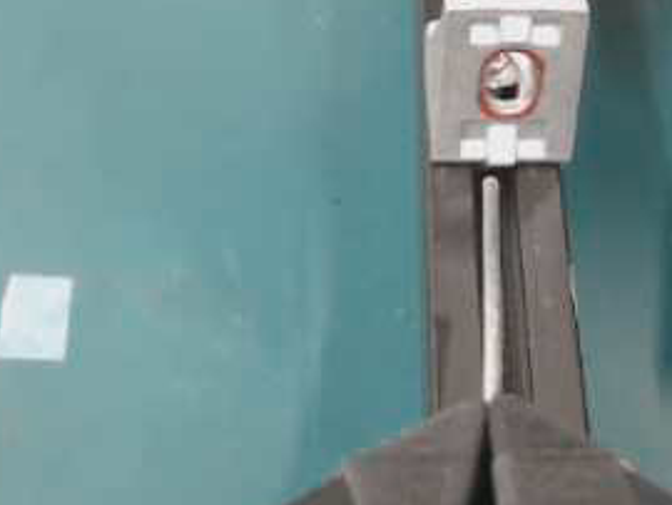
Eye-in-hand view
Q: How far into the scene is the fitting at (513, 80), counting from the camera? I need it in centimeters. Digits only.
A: 22.2
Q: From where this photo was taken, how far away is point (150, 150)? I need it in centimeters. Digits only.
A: 28.9
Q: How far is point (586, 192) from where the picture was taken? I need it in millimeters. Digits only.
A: 284
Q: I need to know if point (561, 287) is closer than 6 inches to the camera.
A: Nope.
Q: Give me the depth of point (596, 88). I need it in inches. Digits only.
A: 12.0
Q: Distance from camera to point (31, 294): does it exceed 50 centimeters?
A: Nope.
